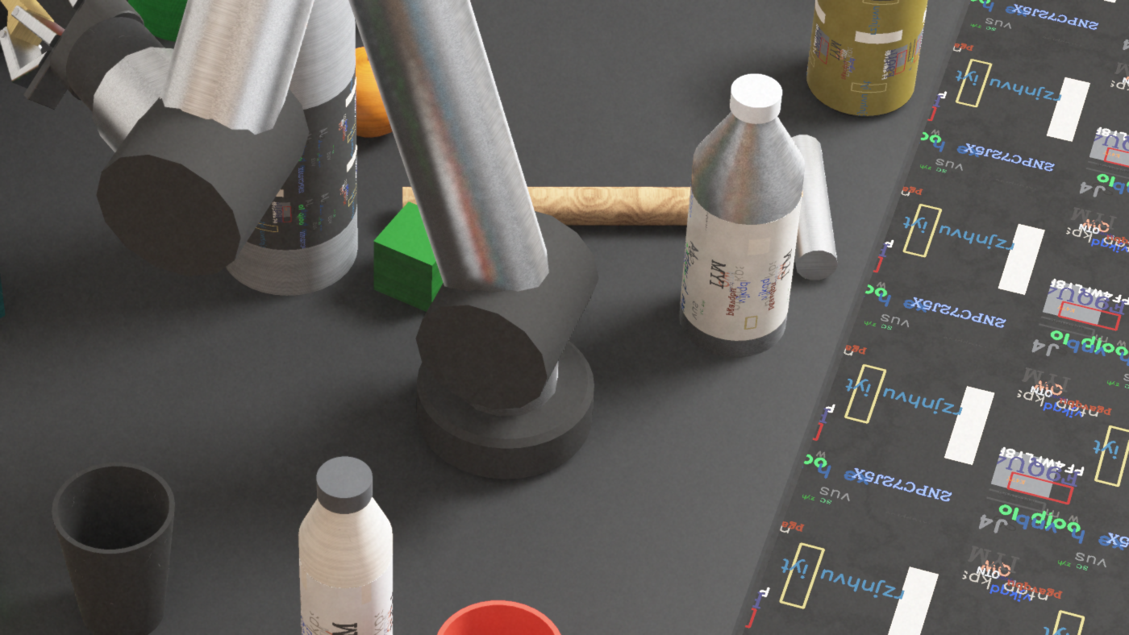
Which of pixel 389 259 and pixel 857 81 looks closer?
pixel 389 259

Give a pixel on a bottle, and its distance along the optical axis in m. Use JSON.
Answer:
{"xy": [742, 226], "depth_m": 1.923}

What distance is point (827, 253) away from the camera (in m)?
2.038

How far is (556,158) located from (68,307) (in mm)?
342

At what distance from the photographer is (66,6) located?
221.9 cm

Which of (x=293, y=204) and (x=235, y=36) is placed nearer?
(x=235, y=36)

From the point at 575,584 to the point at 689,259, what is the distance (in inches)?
9.07

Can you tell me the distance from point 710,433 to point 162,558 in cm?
36.3

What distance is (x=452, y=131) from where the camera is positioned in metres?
1.772

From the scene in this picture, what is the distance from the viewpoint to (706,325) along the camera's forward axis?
1991 mm

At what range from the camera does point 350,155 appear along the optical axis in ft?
6.496

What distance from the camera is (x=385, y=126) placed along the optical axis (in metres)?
2.109

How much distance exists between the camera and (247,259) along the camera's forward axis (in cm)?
201.3

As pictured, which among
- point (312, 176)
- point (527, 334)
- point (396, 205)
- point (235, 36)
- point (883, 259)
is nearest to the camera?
point (235, 36)

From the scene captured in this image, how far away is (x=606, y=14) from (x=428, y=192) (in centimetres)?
46.4

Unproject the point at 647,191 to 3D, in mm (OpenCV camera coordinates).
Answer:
(54, -82, 2070)

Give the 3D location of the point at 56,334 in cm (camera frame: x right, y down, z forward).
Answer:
(-31.7, 1.1, 199.4)

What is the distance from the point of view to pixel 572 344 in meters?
1.959
